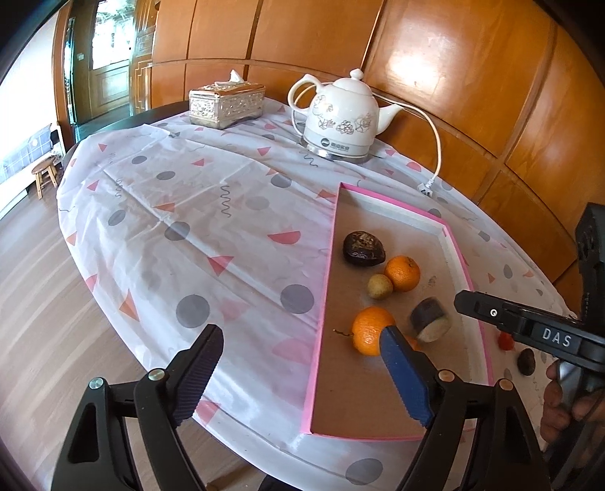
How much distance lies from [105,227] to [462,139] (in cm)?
67.6

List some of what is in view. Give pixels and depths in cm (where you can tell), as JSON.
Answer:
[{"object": "dark brown fruit", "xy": [363, 247], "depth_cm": 23.3}, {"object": "small yellow-green fruit", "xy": [380, 286], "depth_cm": 21.0}, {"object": "silver tissue box", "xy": [227, 104], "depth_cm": 41.1}, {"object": "pink-rimmed cardboard tray", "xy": [326, 314]}, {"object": "patterned tablecloth", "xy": [189, 212], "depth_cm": 25.3}, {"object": "white electric kettle", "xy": [342, 121], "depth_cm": 36.3}]

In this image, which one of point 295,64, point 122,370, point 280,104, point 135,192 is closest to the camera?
point 122,370

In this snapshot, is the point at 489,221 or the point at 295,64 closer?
the point at 489,221

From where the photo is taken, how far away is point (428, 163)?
456 mm

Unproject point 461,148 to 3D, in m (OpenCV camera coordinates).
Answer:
(0.366, -0.263, 0.387)

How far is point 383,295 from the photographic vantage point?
212 millimetres

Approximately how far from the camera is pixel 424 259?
283mm

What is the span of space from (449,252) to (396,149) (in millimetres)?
323

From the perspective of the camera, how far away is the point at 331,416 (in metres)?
0.145

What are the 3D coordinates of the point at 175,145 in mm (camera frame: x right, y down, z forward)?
(-245, -231, 363)

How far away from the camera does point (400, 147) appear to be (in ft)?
1.557

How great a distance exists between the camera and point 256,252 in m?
0.234

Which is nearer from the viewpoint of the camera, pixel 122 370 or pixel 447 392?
pixel 447 392

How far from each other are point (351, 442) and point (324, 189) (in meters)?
0.322

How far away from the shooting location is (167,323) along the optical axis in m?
0.171

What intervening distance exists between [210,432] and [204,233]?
0.196 metres

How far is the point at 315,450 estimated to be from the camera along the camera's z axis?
0.135m
